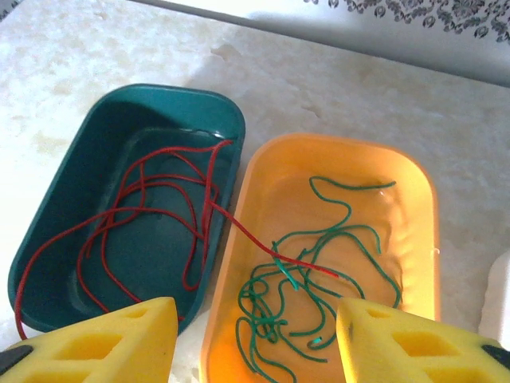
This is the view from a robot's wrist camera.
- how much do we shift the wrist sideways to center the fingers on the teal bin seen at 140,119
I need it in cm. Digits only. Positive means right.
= -13.2
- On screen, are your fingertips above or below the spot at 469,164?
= below
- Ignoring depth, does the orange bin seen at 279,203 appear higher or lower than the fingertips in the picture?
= higher
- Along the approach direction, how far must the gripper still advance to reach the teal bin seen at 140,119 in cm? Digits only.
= 29.6
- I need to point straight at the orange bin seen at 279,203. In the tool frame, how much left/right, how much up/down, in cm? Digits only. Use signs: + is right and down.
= [2.6, 8.0]
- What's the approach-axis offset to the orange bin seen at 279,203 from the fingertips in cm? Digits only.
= 22.5
